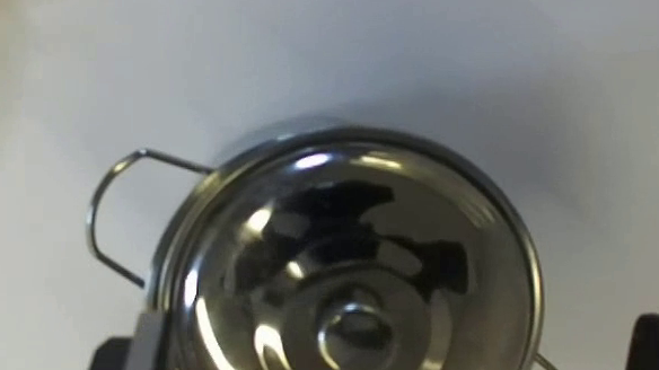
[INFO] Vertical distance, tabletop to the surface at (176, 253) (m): 0.07
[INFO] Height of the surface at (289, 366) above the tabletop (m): 0.08
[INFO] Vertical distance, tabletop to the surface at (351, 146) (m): 0.07
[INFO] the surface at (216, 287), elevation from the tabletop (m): 0.08
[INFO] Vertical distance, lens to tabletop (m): 0.26
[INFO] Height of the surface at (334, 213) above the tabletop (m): 0.08
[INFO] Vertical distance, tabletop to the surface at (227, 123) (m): 0.00
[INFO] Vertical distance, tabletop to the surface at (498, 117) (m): 0.00
